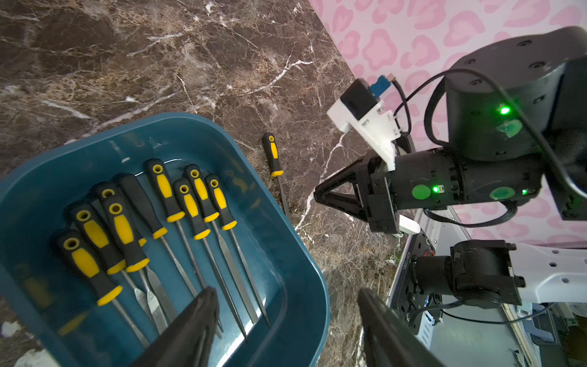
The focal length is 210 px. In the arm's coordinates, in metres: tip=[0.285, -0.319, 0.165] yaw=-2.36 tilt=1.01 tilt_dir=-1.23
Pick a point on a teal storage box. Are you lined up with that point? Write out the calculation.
Teal storage box: pixel (318, 279)
Spot straight below the gripper: (205, 286)
Gap right in the image ≈ 0.096 m
Gap up in the image ≈ 0.006 m
Image right, in the arm's axes = (cos(yaw), sin(yaw)) = (cos(-2.36), sin(-2.36)) = (-0.710, -0.704)
Image up, in the arm's axes = (-sin(yaw), cos(yaw)) = (0.704, -0.710)
Move = gap right × image right + gap up × image up = 0.096 × (-0.710, -0.704) + 0.006 × (0.704, -0.710) = (-0.064, -0.072) m
New position = tip + move = (0.285, -0.319) + (-0.064, -0.072) = (0.221, -0.391) m
Distance to move = √((-0.064)² + (-0.072)²) = 0.096 m
Lined up (within 0.02 m)? 0.096 ≥ 0.02, so no
